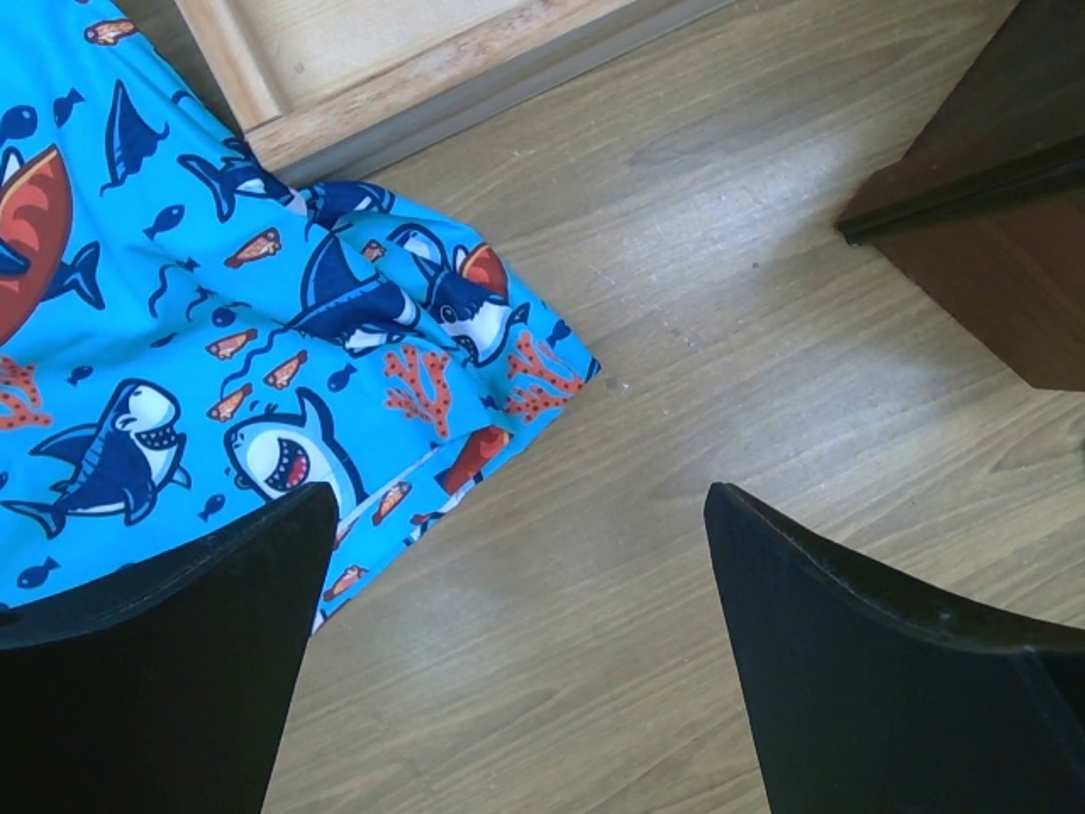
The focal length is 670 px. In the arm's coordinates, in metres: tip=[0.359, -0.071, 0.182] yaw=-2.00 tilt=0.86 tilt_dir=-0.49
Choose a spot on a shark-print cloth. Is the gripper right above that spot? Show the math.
Shark-print cloth: at (224, 338)
Going straight down, the gripper lands at: (507, 449)
Error right in the picture ≈ -0.125 m
Error up in the picture ≈ 0.050 m
Picture right, in the arm's axes = (cos(yaw), sin(yaw)) = (cos(-2.00), sin(-2.00)) = (-0.416, -0.909)
Picture up, in the arm's axes = (-sin(yaw), cos(yaw)) = (0.909, -0.416)
Move = error right × picture right + error up × picture up = -0.125 × (-0.416, -0.909) + 0.050 × (0.909, -0.416) = (0.097, 0.093) m
Goal = tip + move = (0.359, -0.071) + (0.097, 0.093) = (0.456, 0.022) m
Length of the move = √(0.097² + 0.093²) = 0.134 m
Lined up (within 0.02 m)? 0.134 ≥ 0.02, so no
